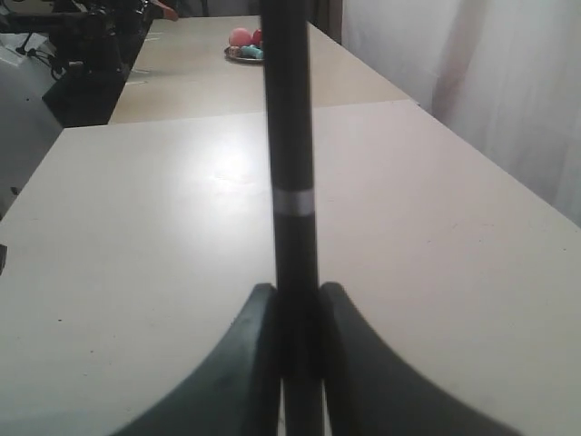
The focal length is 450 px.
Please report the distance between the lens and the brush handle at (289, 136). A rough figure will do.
10 centimetres

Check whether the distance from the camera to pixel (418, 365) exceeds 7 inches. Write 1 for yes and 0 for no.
1

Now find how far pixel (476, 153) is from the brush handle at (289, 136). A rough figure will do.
79 centimetres

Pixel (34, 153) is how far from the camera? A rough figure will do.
143 centimetres

